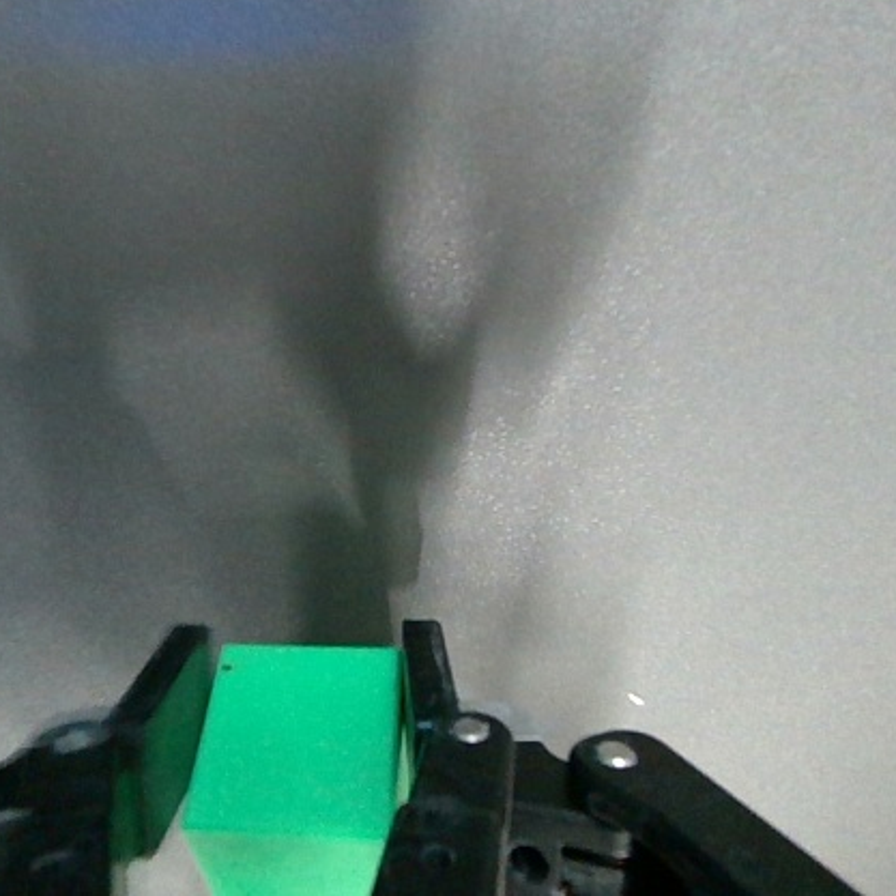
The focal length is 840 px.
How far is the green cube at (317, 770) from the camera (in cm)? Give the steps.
Real span ≈ 3.1 cm
Opposite edges: (194, 770), (398, 770)
Span in the image = 398 − 194 = 204 px
Depth = focal length × real span ÷ span in the image = 840 × 3.1 ÷ 204 = 12.8 cm
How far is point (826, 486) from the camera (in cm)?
15.3
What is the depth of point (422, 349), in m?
0.14
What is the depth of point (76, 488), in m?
0.16
